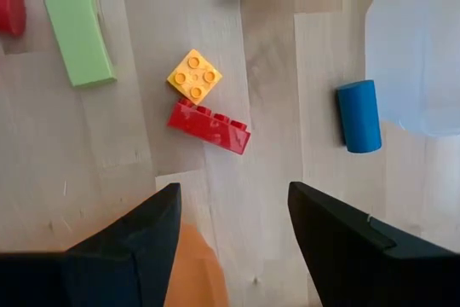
**How far left or right should I steer the arm to line up with the yellow square block?**
left by 2.3 cm

**What left/right and up/down correction puts the blue cylinder dead ahead of the jaws?**
right by 12.1 cm; up by 0.2 cm

**How much approach distance remains between the fingertips and the blue cylinder?**
14.4 cm

**Teleop check: in the wrist view, should I jog up or down to line up with the yellow square block, and how far?**
up by 3.5 cm

